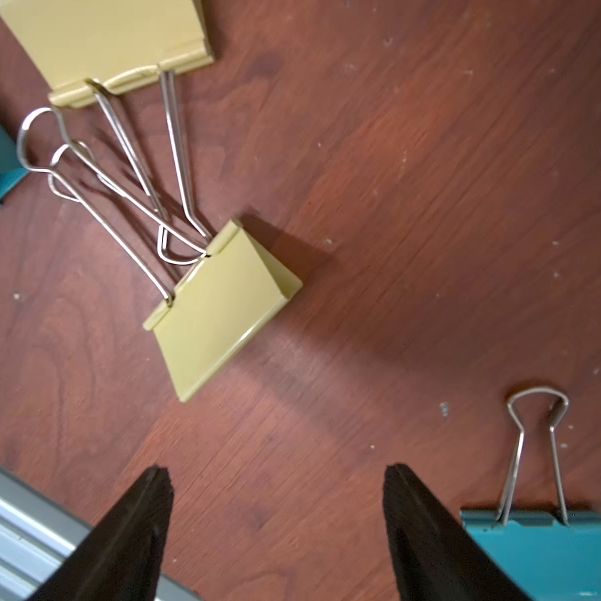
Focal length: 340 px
### Vertical offset of the teal clip near (553, 554) w.r.t. gripper axis, end-effector frame. Round it.
0.05 metres down

### In this picture, how far from the camera is the teal clip near (553, 554)? Round it.
approximately 0.13 metres

### The gripper must shift which way to line up with the teal clip near (553, 554), left or right?
right

